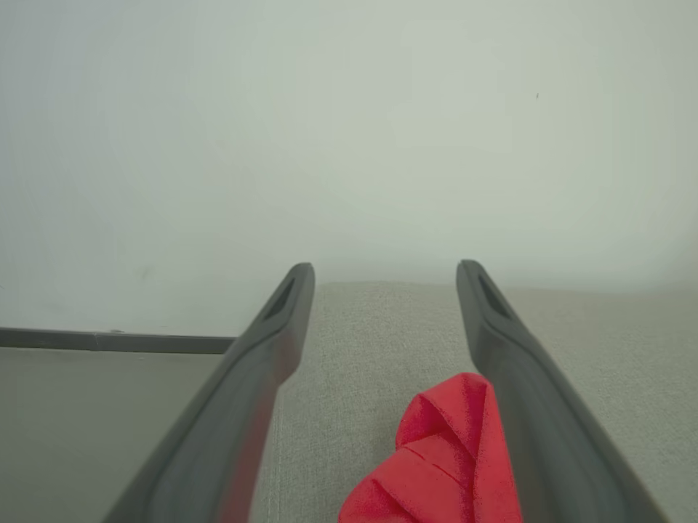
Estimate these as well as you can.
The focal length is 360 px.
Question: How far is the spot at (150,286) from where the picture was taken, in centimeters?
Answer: 70.2 cm.

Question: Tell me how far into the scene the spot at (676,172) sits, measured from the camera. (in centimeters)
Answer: 63.8 cm.

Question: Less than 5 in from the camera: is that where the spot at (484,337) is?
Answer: Yes.

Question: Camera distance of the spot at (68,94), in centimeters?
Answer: 52.7 cm.

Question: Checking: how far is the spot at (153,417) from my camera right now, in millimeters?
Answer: 662 mm.

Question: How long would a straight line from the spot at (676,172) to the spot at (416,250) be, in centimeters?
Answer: 50.2 cm.

